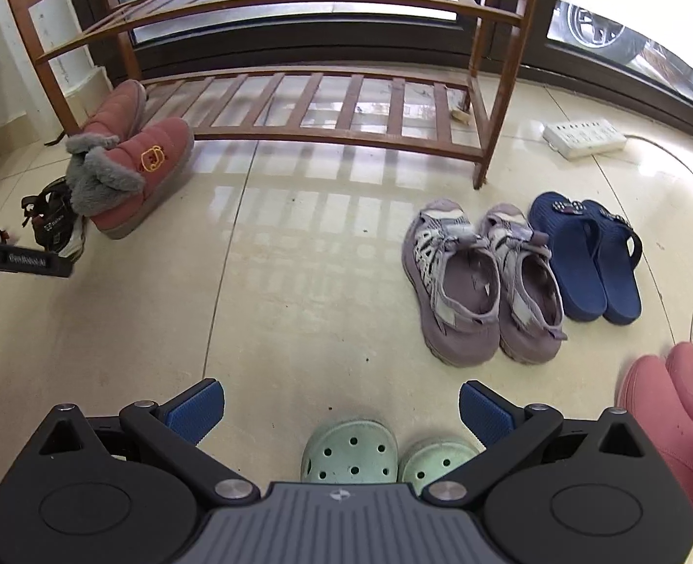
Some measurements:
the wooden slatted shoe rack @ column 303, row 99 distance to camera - 52.0 centimeters
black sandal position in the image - column 56, row 219
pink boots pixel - column 132, row 172
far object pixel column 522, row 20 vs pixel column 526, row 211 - pixel column 526, row 211
